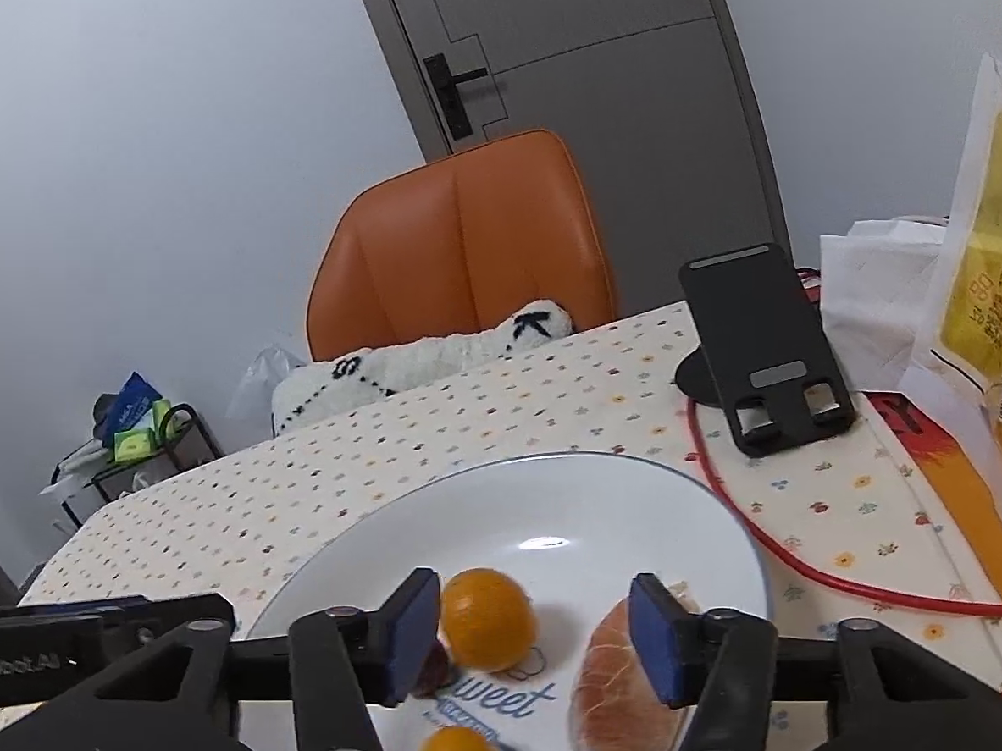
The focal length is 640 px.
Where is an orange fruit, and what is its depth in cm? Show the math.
Pixel: (487, 613)
Edges: (470, 569), (505, 669)
Apparent size = √((505 - 470)² + (669 - 569)²) = 106 px
Actual size ≈ 3.9 cm
Distance = focal length · actual size / apparent size = 640 · 3.9 / 106 = 23.5 cm
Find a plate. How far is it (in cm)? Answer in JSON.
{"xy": [572, 525], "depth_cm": 26.9}
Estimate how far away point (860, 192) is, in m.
1.108
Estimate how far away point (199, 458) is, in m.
1.844
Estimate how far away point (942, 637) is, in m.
0.173
